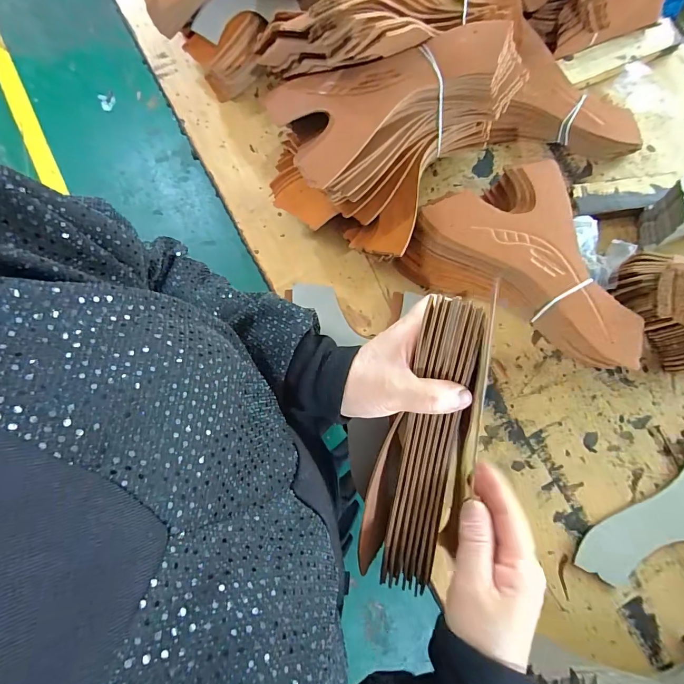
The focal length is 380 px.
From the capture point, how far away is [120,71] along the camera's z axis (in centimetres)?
148.5

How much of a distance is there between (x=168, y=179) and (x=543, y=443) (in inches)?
60.79

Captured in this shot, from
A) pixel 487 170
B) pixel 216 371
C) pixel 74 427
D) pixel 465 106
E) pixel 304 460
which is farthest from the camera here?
pixel 487 170

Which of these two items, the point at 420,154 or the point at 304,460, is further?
the point at 420,154

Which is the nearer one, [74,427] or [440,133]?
[74,427]

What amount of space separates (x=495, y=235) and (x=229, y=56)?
35.3 centimetres

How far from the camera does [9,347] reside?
152 mm

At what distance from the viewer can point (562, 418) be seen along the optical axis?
382mm

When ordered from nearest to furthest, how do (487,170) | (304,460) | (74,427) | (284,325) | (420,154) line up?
(74,427)
(304,460)
(284,325)
(420,154)
(487,170)

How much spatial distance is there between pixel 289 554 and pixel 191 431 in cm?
8.3

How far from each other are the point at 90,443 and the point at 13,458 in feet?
0.083

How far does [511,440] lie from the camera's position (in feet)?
1.236

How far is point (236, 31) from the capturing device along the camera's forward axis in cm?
42.3

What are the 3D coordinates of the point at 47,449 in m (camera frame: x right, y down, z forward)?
(-0.113, 0.041, 0.147)

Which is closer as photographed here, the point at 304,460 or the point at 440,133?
the point at 304,460

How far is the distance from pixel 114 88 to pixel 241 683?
195.8 cm

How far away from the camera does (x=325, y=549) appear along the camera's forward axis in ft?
0.740

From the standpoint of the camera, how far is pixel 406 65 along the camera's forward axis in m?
0.348

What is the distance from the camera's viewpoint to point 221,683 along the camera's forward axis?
14.9 centimetres

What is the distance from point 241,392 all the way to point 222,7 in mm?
462

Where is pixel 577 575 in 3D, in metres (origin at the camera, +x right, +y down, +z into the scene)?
(0.214, 0.213, 0.348)

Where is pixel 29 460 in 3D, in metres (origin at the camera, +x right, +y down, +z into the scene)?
(-0.115, 0.043, 0.140)

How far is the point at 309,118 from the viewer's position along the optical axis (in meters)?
0.385
